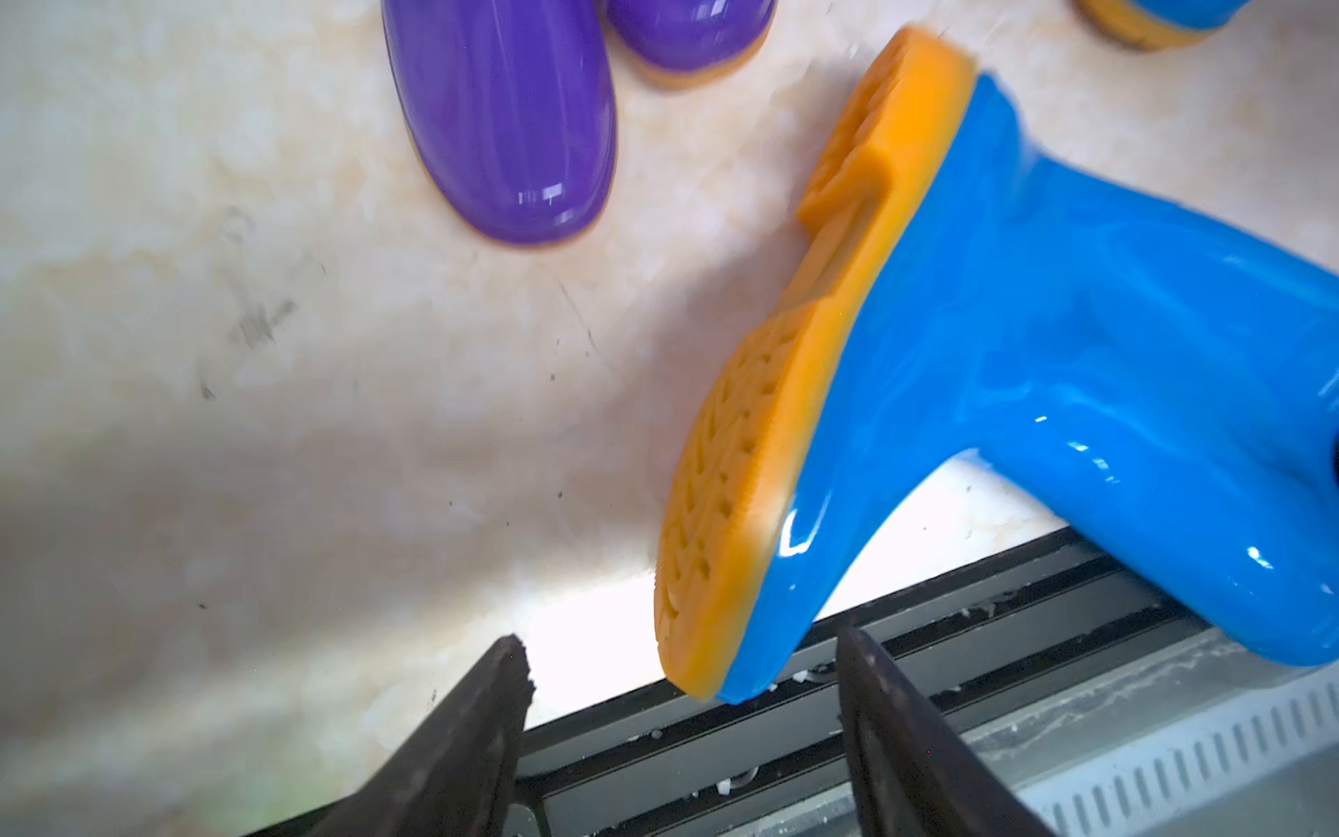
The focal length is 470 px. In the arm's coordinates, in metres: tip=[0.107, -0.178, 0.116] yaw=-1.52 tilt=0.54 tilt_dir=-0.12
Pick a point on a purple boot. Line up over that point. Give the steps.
Purple boot: pixel (499, 68)
Spot straight below the gripper: (656, 589)
Error right in the picture: about -0.051 m
Error up in the picture: about 0.158 m
Picture right, in the arm's axes = (cos(yaw), sin(yaw)) = (cos(-1.52), sin(-1.52)) = (0.051, -0.999)
Picture up, in the arm's axes = (-sin(yaw), cos(yaw)) = (0.999, 0.051)
Move = error right * picture right + error up * picture up = -0.051 * (0.051, -0.999) + 0.158 * (0.999, 0.051) = (0.155, 0.059) m
Target = tip + move = (0.107, -0.178) + (0.155, 0.059) = (0.262, -0.119) m
Length of the move = sqrt(0.155^2 + 0.059^2) = 0.166 m
Lined up already (within 0.02 m)? 0.166 >= 0.02, so no
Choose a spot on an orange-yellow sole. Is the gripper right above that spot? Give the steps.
Orange-yellow sole: pixel (876, 169)
Spot straight below the gripper: (656, 589)
Error right in the picture: about 0.067 m
Error up in the picture: about 0.122 m
Picture right, in the arm's axes = (cos(yaw), sin(yaw)) = (cos(-1.52), sin(-1.52)) = (0.051, -0.999)
Picture up, in the arm's axes = (-sin(yaw), cos(yaw)) = (0.999, 0.051)
Move = error right * picture right + error up * picture up = 0.067 * (0.051, -0.999) + 0.122 * (0.999, 0.051) = (0.125, -0.061) m
Target = tip + move = (0.107, -0.178) + (0.125, -0.061) = (0.232, -0.239) m
Length of the move = sqrt(0.125^2 + (-0.061)^2) = 0.139 m
Lined up (within 0.02 m)? 0.139 >= 0.02, so no
